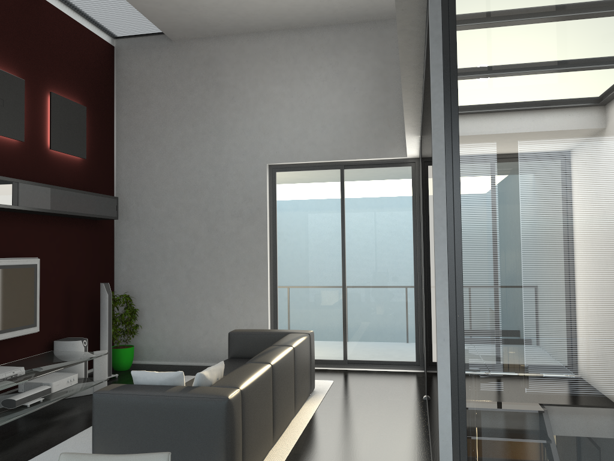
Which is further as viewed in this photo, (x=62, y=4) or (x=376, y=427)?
(x=62, y=4)

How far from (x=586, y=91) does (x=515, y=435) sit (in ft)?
4.64

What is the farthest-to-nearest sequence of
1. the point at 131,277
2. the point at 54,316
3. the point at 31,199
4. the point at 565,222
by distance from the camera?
the point at 131,277 → the point at 54,316 → the point at 31,199 → the point at 565,222

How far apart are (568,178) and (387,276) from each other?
15.8ft

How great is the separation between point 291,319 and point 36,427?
3.28m

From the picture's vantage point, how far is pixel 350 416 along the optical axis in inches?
192

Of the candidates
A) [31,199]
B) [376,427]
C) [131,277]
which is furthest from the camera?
[131,277]

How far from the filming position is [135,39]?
7.58 meters

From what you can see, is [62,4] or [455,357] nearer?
[455,357]

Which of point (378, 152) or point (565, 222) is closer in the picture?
point (565, 222)

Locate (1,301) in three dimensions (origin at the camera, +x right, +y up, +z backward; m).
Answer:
(-2.99, -0.69, -5.20)

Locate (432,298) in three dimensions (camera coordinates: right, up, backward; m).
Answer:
(0.67, -0.36, -2.85)

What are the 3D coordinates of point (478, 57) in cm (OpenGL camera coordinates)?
(72, 73, -223)

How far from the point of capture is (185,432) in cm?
317

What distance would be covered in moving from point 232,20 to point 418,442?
5419 mm

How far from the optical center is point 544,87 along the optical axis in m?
2.17

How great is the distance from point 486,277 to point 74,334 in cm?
583

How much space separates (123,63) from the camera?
7.61 metres

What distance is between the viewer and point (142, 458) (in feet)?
4.83

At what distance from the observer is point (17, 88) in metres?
5.67

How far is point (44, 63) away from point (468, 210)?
18.8 ft

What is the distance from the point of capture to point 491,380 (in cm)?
217

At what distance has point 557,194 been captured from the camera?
7.05 ft
